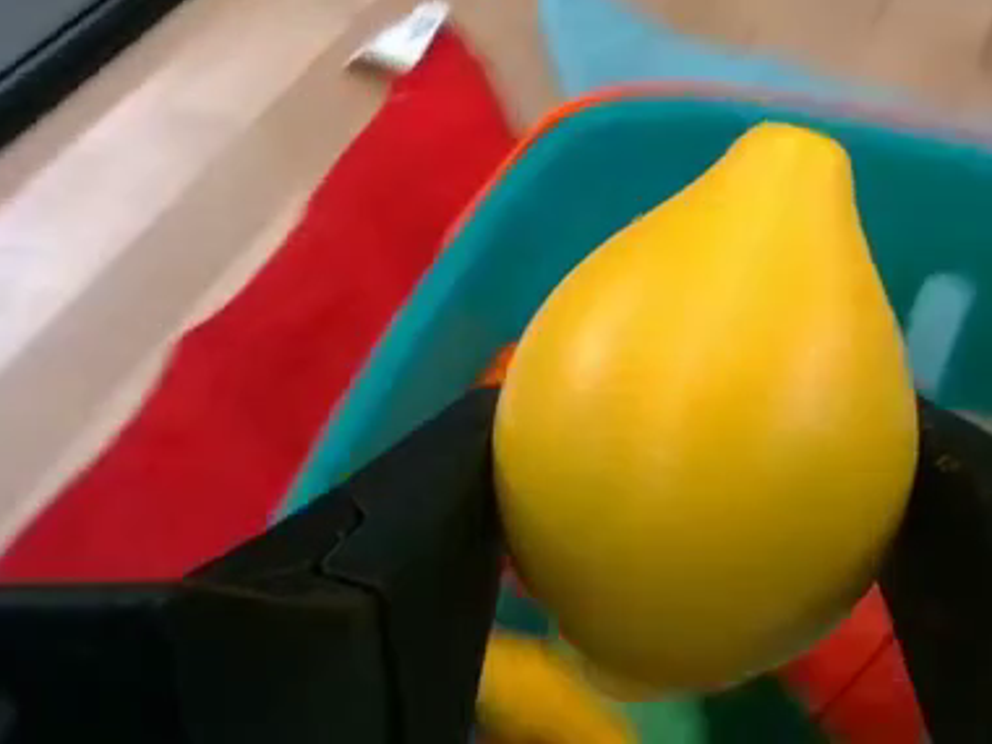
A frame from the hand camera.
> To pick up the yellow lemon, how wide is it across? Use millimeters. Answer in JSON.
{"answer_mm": 41}
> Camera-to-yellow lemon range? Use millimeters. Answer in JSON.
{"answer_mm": 71}
